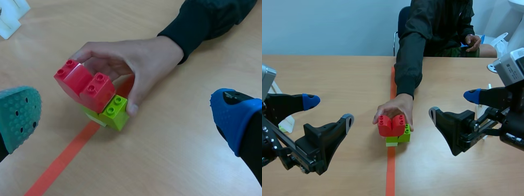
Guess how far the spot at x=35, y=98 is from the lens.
I'd estimate 0.109m.

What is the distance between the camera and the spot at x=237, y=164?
0.265m.

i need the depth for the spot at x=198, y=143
It's 0.289m away.

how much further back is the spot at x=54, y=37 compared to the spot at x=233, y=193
0.202m farther.

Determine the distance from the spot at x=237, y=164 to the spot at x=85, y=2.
Straight line: 0.470m.

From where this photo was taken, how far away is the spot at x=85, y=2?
It's about 0.503m away.

